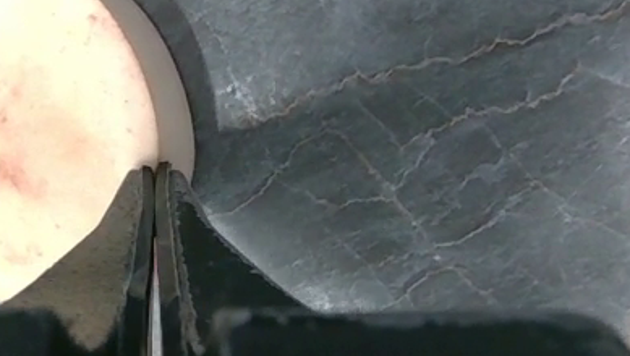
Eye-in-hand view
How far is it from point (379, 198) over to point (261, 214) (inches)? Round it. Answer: 1 inch
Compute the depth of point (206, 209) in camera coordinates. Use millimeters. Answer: 159 millimeters
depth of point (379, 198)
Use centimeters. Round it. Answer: 15 centimeters
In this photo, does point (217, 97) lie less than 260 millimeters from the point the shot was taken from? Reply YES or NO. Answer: YES
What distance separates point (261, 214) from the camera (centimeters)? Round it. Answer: 15 centimeters
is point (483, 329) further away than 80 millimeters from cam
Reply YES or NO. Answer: NO
